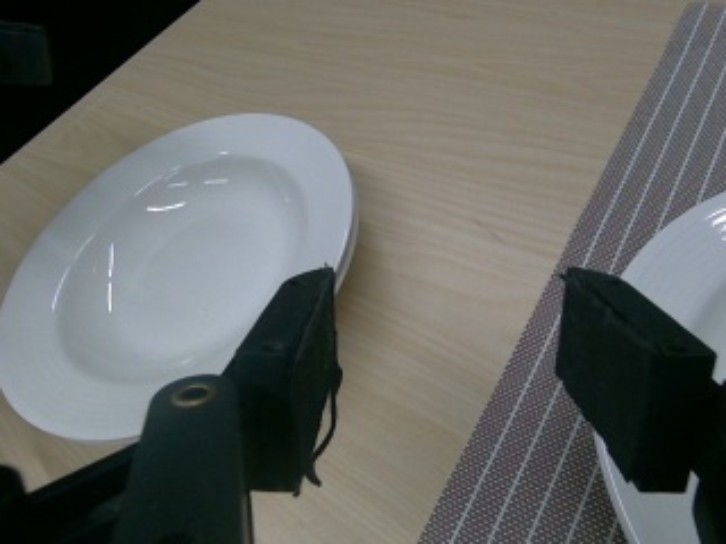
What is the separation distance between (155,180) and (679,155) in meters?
0.317

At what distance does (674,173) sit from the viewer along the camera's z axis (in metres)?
0.252

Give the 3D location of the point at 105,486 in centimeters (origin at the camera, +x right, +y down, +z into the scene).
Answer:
(-3.3, 2.7, 6.6)

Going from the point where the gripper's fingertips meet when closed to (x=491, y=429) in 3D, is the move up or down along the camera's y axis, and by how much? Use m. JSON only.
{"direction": "down", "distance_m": 0.062}

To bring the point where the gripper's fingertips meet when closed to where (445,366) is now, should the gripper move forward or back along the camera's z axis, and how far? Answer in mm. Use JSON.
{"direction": "forward", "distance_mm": 124}

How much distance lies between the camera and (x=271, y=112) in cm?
40.1

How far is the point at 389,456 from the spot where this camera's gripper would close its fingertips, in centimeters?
13.4

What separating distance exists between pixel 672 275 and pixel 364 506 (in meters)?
0.161

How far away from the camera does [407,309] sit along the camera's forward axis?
0.854ft

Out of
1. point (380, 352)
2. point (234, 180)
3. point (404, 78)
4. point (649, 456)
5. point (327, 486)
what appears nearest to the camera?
point (649, 456)

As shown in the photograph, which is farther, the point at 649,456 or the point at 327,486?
the point at 327,486

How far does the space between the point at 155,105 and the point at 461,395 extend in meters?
0.396

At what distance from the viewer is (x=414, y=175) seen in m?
0.313

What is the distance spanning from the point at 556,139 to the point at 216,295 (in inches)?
8.82

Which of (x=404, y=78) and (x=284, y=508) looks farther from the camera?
(x=404, y=78)

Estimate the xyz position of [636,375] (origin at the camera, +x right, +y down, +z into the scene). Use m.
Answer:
(0.040, 0.015, 0.069)

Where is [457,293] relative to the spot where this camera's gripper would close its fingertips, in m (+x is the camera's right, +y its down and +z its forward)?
(0.031, 0.005, 0.144)

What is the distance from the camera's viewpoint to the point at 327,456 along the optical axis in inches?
9.06

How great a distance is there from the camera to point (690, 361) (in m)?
0.064

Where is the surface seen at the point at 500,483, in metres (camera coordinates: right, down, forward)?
(0.056, 0.087, 0.197)

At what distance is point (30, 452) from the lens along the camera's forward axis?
0.940 feet

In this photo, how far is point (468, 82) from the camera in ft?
1.142

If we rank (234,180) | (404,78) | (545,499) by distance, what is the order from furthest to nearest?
(404,78) → (234,180) → (545,499)

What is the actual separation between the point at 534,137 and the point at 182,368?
0.796 feet

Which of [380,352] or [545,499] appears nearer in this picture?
[545,499]

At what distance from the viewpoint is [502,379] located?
222 mm

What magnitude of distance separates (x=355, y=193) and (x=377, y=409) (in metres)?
0.110
